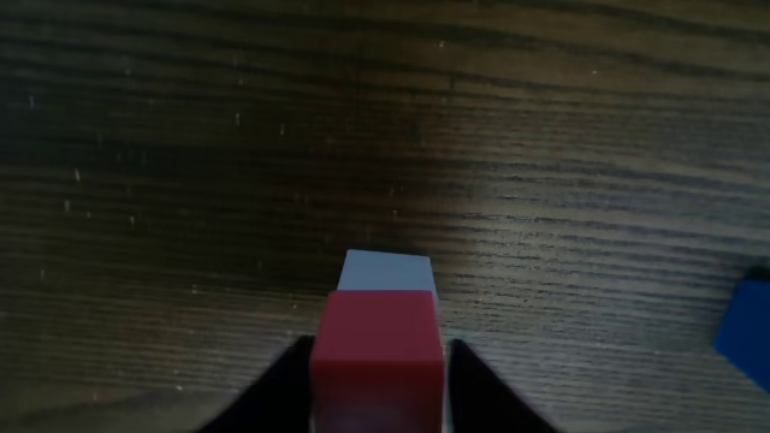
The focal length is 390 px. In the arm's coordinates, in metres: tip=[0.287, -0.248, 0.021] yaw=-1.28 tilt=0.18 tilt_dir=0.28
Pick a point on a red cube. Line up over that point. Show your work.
Red cube: at (378, 353)
Going straight down, the gripper lands at: (380, 298)
Offset right in the picture ≈ 0.000 m
Offset up in the picture ≈ 0.018 m, after correcting for the viewing angle (in raw pixels, the point is below the landing spot)
Picture right, in the arm's axes = (cos(yaw), sin(yaw)) = (cos(-1.28), sin(-1.28)) = (0.287, -0.958)
Picture up, in the arm's axes = (-sin(yaw), cos(yaw)) = (0.958, 0.287)
Move = offset right × picture right + offset up × picture up = 0.000 × (0.287, -0.958) + 0.018 × (0.958, 0.287) = (0.017, 0.005) m
Target = tip + move = (0.287, -0.248) + (0.017, 0.005) = (0.304, -0.243) m
Distance to move = √(0.017² + 0.005²) = 0.018 m
Lined up before moving (within 0.02 m)? 0.018 < 0.02, so yes
